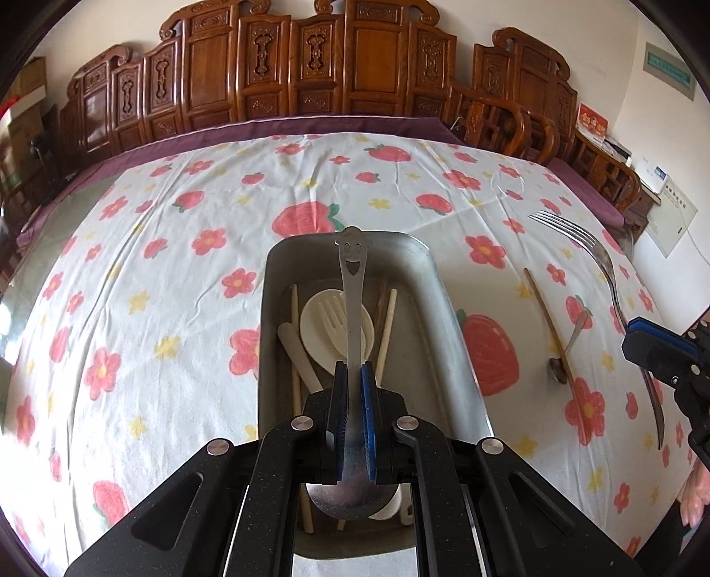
Q: Not the pixel distance, the real one: how far is pixel (395, 441) from pixel (424, 221)?
A: 28.7 centimeters
Q: Not the pixel distance, the real one: how far is pixel (291, 254) from pixel (385, 195)?
A: 19.3 centimeters
Q: Not the pixel distance, the real one: how far is pixel (318, 154) from pixel (313, 185)?
A: 11.1 centimeters
Q: Need depth of pixel (313, 185) from the camera.
A: 34.7 centimeters
Q: Which is nearer to the camera, would you say: pixel (291, 254) or pixel (318, 154)?
A: pixel (291, 254)
Q: What's the depth of pixel (395, 441) in this frame?
A: 7.6 centimeters
Q: More than 60 centimeters between the camera and pixel (424, 221)?
A: no
